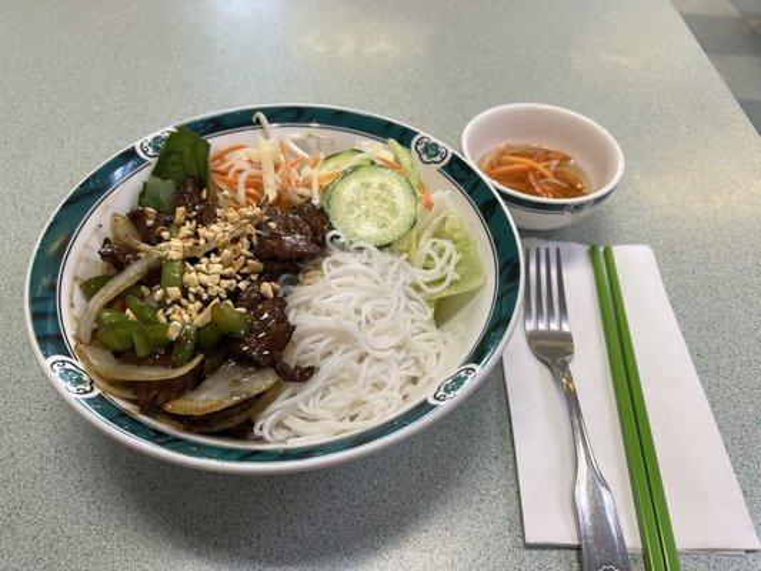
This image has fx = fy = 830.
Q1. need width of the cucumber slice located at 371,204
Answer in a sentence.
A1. The real-world width of the cucumber slice located at 371,204 is close to 1.9 in.

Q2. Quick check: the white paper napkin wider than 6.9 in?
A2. no

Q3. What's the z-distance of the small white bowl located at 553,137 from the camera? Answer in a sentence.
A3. The distance between the lens and the small white bowl located at 553,137 is 20.4 in.

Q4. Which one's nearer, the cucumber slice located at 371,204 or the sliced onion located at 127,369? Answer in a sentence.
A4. When the cucumber slice located at 371,204 and the sliced onion located at 127,369 are compared by distance to the camera, the closer is the sliced onion.

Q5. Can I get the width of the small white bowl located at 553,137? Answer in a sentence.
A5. The small white bowl located at 553,137 has a width of 3.7 in.

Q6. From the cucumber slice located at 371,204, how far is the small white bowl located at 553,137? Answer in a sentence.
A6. Going straight from the cucumber slice located at 371,204 to the small white bowl located at 553,137 covers 6.0 in.

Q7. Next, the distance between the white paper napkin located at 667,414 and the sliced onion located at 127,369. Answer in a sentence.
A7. distance from the white paper napkin located at 667,414 to the sliced onion located at 127,369 is roughly 10.0 in

